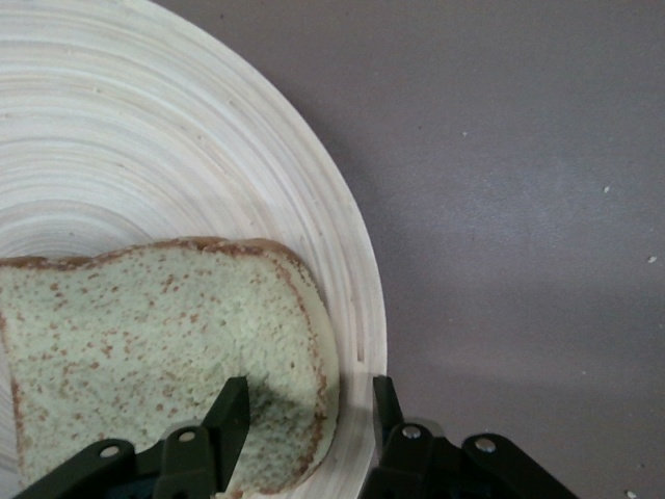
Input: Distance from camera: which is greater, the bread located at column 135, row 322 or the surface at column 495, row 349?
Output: That's the surface at column 495, row 349.
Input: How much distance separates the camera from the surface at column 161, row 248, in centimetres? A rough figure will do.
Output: 16 centimetres.
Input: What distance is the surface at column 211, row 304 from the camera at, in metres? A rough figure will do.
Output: About 0.16 metres from the camera.
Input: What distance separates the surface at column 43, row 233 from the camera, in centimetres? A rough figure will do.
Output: It's about 18 centimetres away.
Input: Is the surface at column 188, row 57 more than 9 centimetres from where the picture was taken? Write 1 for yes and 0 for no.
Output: 1
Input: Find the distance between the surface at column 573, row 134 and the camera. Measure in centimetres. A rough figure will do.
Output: Estimated at 19 centimetres.
